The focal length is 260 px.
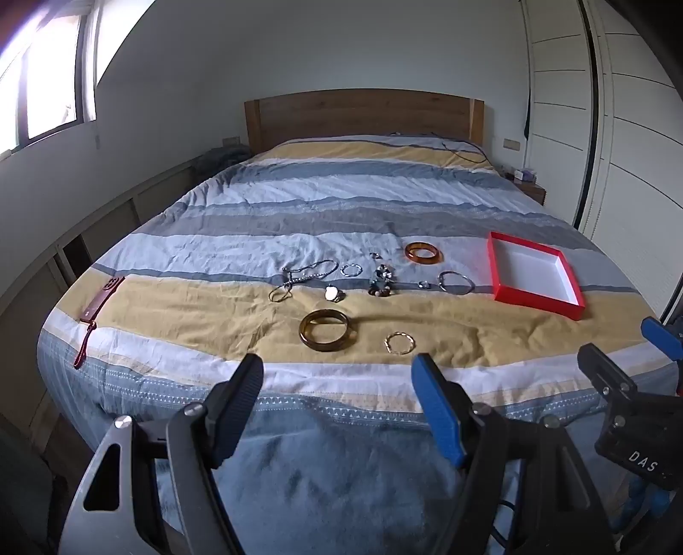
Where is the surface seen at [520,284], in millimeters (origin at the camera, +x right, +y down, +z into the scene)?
(371, -7, 441)

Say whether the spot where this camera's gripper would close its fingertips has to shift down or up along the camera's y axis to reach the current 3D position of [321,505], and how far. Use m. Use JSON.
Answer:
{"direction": "down", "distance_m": 0.151}

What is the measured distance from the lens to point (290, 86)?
155.7 cm

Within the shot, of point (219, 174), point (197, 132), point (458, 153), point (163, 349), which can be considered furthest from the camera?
point (197, 132)

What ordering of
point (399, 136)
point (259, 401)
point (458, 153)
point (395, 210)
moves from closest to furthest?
point (259, 401), point (395, 210), point (458, 153), point (399, 136)

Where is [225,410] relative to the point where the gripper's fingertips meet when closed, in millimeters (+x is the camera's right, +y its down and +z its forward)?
(-36, 4, -58)

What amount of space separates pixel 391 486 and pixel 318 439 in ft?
0.277

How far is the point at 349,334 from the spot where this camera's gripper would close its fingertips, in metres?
0.234

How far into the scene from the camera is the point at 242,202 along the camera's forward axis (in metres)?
0.864

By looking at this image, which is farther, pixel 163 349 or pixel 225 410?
pixel 163 349

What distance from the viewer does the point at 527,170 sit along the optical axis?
158.9 centimetres

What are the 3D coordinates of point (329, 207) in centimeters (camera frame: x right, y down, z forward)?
(-2.7, -24.0, 76.3)

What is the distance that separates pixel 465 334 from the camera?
353 millimetres

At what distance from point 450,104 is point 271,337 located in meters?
2.057

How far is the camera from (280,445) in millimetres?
220

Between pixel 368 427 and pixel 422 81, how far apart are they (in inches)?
84.99

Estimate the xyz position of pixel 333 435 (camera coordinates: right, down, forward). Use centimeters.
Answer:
(-0.5, 14.4, 22.7)

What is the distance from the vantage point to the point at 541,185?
1.511 metres

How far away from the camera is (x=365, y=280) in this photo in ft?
1.532

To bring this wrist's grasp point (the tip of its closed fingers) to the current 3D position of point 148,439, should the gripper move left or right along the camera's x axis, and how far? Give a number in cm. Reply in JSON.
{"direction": "left", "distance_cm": 6.1}

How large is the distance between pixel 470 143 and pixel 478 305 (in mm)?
1667

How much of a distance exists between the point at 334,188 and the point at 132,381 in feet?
2.836

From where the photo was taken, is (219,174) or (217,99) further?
(217,99)

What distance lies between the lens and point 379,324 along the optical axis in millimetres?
377

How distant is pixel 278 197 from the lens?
0.881 metres

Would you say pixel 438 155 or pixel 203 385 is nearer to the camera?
pixel 203 385

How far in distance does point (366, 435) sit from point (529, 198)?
1.254 m
